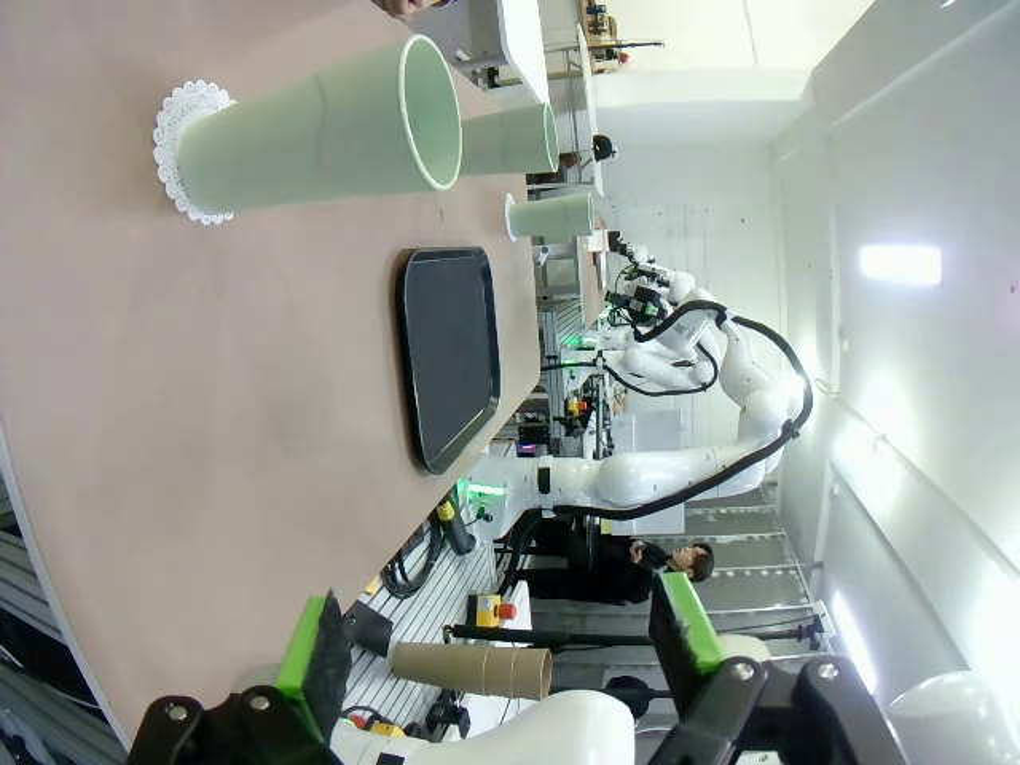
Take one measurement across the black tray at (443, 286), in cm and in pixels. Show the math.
Actual size ~ 26.6 cm
Edges: (440, 249), (458, 457)
Size in pixels = sqrt((458 - 440)**2 + (457 - 249)**2) = 209 px
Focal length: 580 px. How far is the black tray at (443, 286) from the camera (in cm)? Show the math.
Depth = focal length * actual size / size in pixels = 580 * 26.6 / 209 = 73.8 cm
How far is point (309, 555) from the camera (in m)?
0.433
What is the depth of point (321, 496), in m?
0.453
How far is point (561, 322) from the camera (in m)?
2.812
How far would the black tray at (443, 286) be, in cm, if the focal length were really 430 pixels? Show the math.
Depth = focal length * actual size / size in pixels = 430 * 26.6 / 209 = 54.7 cm
